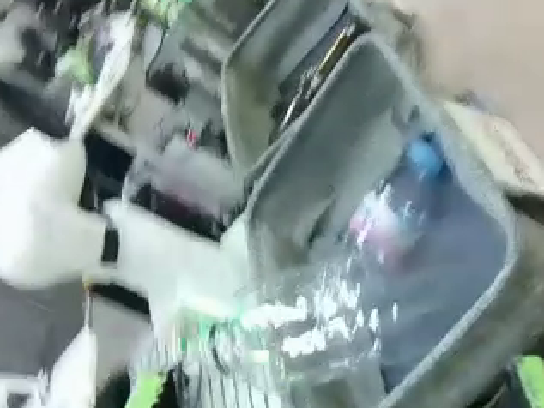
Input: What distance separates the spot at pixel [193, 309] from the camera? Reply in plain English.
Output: The estimated depth of the spot at pixel [193, 309] from the camera is 92.5 centimeters.
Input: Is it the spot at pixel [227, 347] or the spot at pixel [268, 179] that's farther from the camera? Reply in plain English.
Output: Given the spot at pixel [227, 347] and the spot at pixel [268, 179], the farther one from the lens is the spot at pixel [268, 179].
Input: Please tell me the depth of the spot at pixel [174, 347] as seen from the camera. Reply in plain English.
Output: Relative to the camera, the spot at pixel [174, 347] sits at a depth of 94.7 centimeters.
